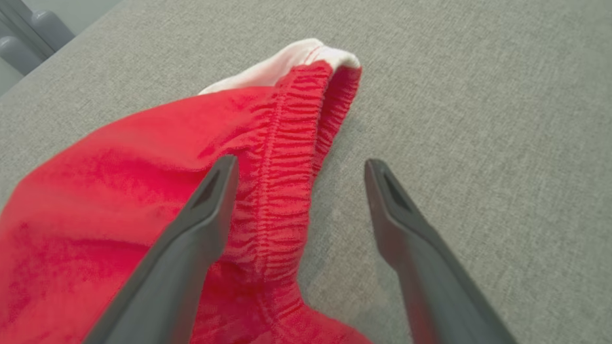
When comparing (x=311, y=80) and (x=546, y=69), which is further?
(x=546, y=69)

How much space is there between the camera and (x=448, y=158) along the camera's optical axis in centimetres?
16.4

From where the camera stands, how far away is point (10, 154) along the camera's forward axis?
0.190 m

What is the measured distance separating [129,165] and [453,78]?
17.4 centimetres

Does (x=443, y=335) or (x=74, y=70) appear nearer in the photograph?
(x=443, y=335)

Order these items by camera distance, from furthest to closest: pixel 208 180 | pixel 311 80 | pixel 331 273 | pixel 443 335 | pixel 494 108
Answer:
pixel 494 108
pixel 331 273
pixel 311 80
pixel 208 180
pixel 443 335

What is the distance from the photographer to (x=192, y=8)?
23.5cm

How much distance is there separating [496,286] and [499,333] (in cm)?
9.9

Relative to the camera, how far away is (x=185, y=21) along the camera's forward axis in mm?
229

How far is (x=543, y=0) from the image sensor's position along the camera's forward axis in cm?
21.0

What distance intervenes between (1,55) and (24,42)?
4.0 cm

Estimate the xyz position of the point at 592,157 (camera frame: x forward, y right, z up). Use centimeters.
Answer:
(16.4, 14.6, 0.7)

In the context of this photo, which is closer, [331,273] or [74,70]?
[331,273]

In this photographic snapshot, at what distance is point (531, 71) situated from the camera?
0.186m

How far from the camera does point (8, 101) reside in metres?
0.223

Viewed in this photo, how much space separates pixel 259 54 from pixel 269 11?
1.77 inches

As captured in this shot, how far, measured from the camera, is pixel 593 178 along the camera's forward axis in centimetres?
16.0

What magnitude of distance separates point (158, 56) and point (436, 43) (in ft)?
0.607

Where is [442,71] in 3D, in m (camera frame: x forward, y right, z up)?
(0.187, 0.080, 0.059)

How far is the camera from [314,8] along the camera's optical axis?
0.219 m

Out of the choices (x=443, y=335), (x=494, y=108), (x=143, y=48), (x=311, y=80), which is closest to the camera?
(x=443, y=335)

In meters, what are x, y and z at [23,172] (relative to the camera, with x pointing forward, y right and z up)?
(0.180, -0.170, -0.001)

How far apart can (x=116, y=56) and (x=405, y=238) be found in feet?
0.788
